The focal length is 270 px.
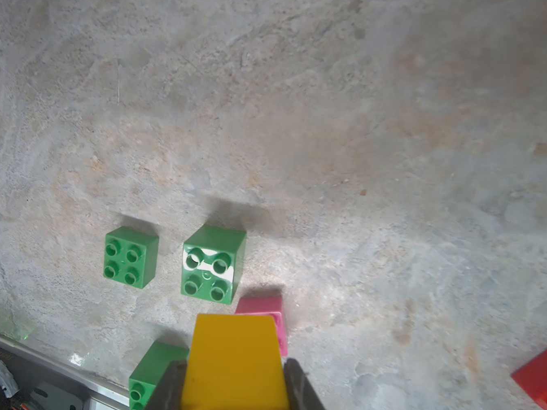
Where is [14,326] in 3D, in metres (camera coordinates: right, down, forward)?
(-0.252, 0.110, 0.229)

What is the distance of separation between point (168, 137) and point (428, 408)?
25.4 cm

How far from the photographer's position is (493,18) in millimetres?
161

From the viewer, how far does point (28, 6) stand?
0.174 meters

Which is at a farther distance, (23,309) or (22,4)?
(23,309)

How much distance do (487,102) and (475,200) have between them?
1.95 inches

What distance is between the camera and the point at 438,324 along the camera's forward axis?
0.194 meters

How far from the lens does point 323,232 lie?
0.188m

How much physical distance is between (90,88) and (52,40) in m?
0.041

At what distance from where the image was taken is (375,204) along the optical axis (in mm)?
182

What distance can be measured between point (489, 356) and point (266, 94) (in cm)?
21.1

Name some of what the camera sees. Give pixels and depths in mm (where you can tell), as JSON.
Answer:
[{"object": "table", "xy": [359, 83], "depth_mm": 170}, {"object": "pink brick", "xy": [261, 308]}, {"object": "yellow brick", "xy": [232, 336], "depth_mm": 88}, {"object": "green brick", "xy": [214, 265], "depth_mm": 157}]

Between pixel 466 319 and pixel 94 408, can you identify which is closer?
pixel 466 319

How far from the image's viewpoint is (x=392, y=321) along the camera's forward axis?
0.644 feet

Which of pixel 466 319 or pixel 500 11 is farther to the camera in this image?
pixel 466 319

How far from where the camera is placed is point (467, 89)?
167 millimetres

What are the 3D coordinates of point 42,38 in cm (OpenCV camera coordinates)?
(-16.5, -11.2, 17.7)

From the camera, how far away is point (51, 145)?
0.191 meters
